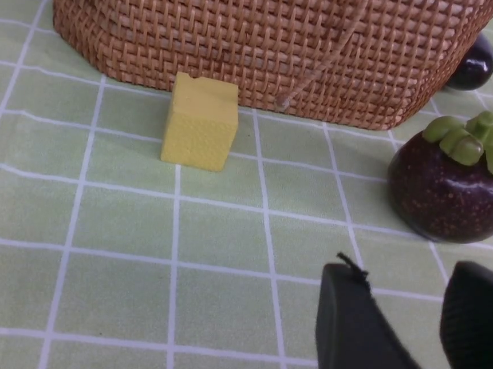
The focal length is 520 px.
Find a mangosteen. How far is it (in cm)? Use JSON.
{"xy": [454, 197], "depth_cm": 26.1}
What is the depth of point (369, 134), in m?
0.363
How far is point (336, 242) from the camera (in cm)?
28.5
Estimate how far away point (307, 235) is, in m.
0.283
